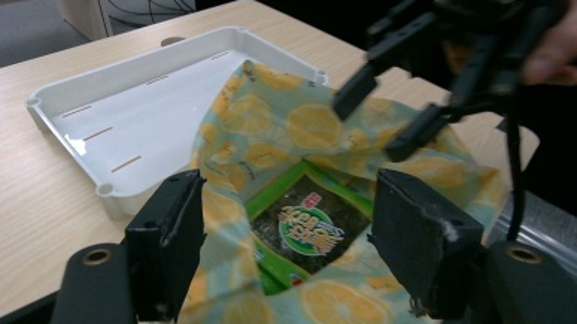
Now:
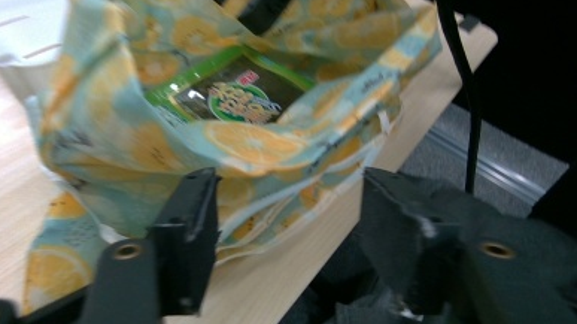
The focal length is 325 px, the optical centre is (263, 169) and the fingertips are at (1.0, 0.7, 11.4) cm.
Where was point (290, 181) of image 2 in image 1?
out of view
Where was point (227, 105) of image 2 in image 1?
[295, 231]
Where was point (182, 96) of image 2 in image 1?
[259, 227]
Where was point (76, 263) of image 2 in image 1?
out of view
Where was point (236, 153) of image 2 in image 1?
out of view
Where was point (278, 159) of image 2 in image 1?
out of view
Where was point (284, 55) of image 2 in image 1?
[344, 175]
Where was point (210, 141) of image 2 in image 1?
[310, 319]
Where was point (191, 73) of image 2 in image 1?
[262, 198]
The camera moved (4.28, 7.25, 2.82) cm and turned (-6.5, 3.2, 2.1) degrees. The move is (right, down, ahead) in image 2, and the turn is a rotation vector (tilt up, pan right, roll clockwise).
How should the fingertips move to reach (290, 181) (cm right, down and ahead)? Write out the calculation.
In image 1: out of view, so can't triangulate
Depth ≈ 15.6 cm
Right of the camera = (x - centre x) * depth / focal length = (290 - 263) * 15.6 / 325 = 1.3 cm
Down from the camera = (y - centre y) * depth / focal length = (181 - 169) * 15.6 / 325 = 0.6 cm
Offset = (right, down, depth) - fingertips = (1.3, 0.6, 15.6) - (1.0, 0.7, 11.4) = (0.3, -0.1, 4.2) cm
Between the fingers? no
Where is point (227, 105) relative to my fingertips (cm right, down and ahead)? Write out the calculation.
In image 1: (295, 231)
Lens distortion: small
Without the rotation = (295, 231) rotated by (6.5, -3.2, -2.1) degrees = (278, 192)
Disparity in y = 192 - 105 = 87 px
Pixels from centre = 192 - 169 = 23 px
Depth = (focal length * move down - pixels from centre * move ahead) / disparity = (325 * 7.25 - 23 * 2.82) / 87 = (2356.25 - 64.86) / 87 = 2291.39 / 87 = 26.3 cm
Right of the camera = (x - centre x) * depth / focal length = (227 - 263) * 26.3 / 325 = -2.9 cm
Down from the camera = (y - centre y) * depth / focal length = (105 - 169) * 26.3 / 325 = -5.2 cm
Offset = (right, down, depth) - fingertips = (-2.9, -5.2, 26.3) - (1.0, 0.7, 11.4) = (-3.9, -5.9, 14.9) cm
Between the fingers? no
